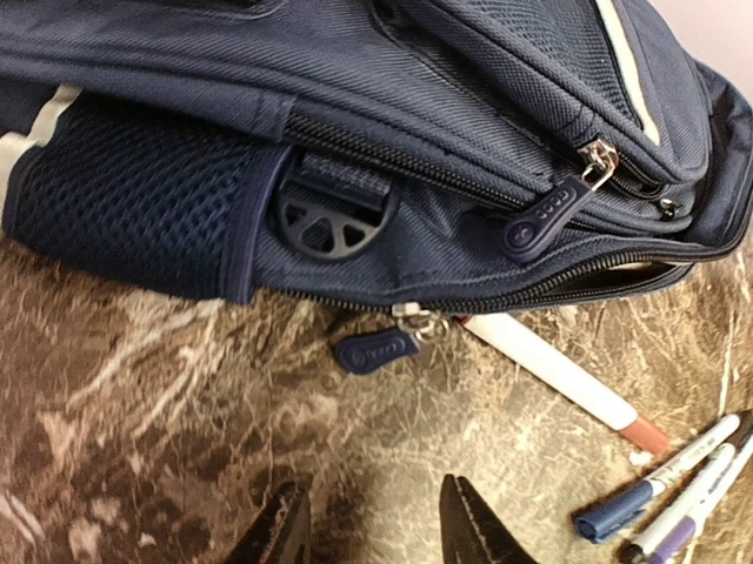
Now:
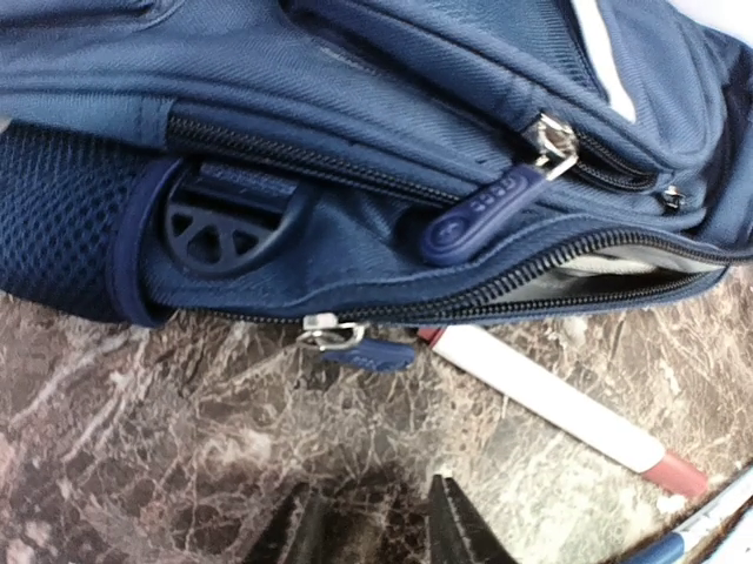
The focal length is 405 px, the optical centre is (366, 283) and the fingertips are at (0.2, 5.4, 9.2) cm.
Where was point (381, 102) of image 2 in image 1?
[467, 117]
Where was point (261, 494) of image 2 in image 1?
[330, 449]
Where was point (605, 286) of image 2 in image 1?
[602, 279]
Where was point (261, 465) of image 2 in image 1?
[330, 425]
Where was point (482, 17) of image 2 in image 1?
[554, 44]
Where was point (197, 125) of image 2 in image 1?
[317, 123]
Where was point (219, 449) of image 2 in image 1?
[292, 413]
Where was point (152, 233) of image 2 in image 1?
[264, 221]
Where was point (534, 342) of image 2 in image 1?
[538, 322]
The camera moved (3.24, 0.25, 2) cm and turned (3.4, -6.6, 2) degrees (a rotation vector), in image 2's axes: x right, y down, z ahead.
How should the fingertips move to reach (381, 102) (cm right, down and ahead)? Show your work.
Same point in image 1: (467, 117)
Lens distortion: noticeable, but triangulation still works here
Without the rotation = (467, 117) rotated by (-3.4, 6.6, -2) degrees = (510, 135)
Shift in x = 510 - 381 = 129 px
Pixels from centre = 510 - 366 = 144 px
Depth = (focal length * move right - pixels from centre * move ahead) / shift = (405 * 3.24 - 144 * 2) / 129 = (1312.2 - 288) / 129 = 1024.2 / 129 = 7.9 cm
Right of the camera ≈ 0.3 cm
Down from the camera ≈ -3.8 cm
From the fingertips = (right, down, depth) - fingertips = (0.3, -3.8, 7.9) - (0.2, 5.4, 9.2) = (0.1, -9.2, -1.3) cm
Would closing now pinch that exact spot? no
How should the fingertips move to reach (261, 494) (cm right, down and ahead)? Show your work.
Same point in image 1: (330, 449)
Lens distortion: noticeable, but triangulation still works here
Without the rotation = (330, 449) rotated by (-3.4, 6.6, -2) degrees = (383, 478)
Shift in x = 383 - 261 = 122 px
Pixels from centre = 383 - 366 = 17 px
Depth = (focal length * move right - pixels from centre * move ahead) / shift = (405 * 3.24 - 17 * 2) / 122 = (1312.2 - 34) / 122 = 1278.2 / 122 = 10.5 cm
Right of the camera ≈ -3.1 cm
Down from the camera ≈ 6.2 cm
From the fingertips = (right, down, depth) - fingertips = (-3.1, 6.2, 10.5) - (0.2, 5.4, 9.2) = (-3.3, 0.8, 1.3) cm
Would closing now pinch that exact spot? maybe
